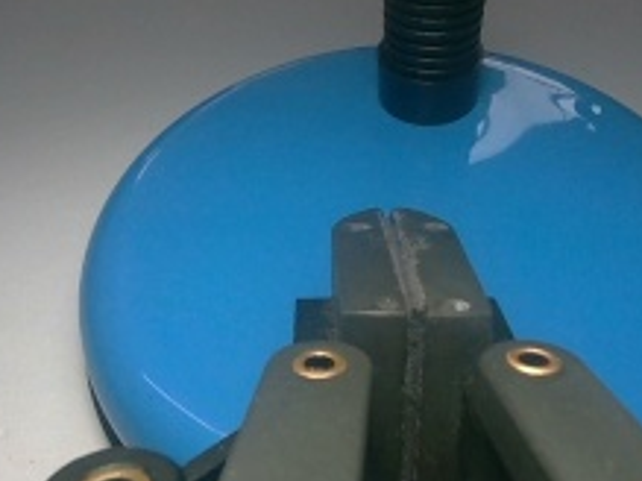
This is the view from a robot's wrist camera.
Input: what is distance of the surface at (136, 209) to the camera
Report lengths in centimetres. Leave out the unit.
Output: 13.9
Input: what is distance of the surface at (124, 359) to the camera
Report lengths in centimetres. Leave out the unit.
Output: 11.5
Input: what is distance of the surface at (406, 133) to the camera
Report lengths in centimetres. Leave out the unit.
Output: 15.1
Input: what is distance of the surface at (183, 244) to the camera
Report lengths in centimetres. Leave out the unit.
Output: 13.1
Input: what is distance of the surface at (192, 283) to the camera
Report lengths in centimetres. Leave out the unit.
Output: 12.4
